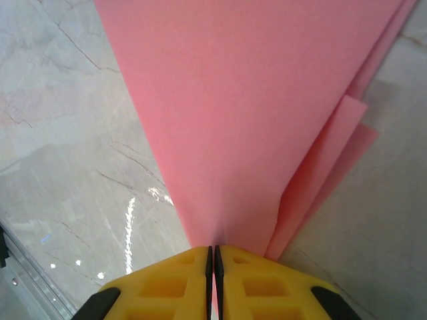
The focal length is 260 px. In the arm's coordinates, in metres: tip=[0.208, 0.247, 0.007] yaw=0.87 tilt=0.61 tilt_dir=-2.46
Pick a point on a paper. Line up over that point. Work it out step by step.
Paper: at (233, 100)
Going straight down, the gripper lands at: (214, 259)
Offset right in the image ≈ 0.008 m
Offset up in the image ≈ 0.056 m
Image right, in the arm's axes = (cos(yaw), sin(yaw)) = (cos(0.87), sin(0.87)) = (0.645, 0.764)
Image up, in the arm's axes = (-sin(yaw), cos(yaw)) = (-0.764, 0.645)
Move = offset right × image right + offset up × image up = 0.008 × (0.645, 0.764) + 0.056 × (-0.764, 0.645) = (-0.038, 0.042) m
Goal = tip + move = (0.208, 0.247) + (-0.038, 0.042) = (0.170, 0.289) m
Length of the move = √((-0.038)² + 0.042²) = 0.057 m
Lined up before moving (within 0.02 m)? 0.057 ≥ 0.02, so no
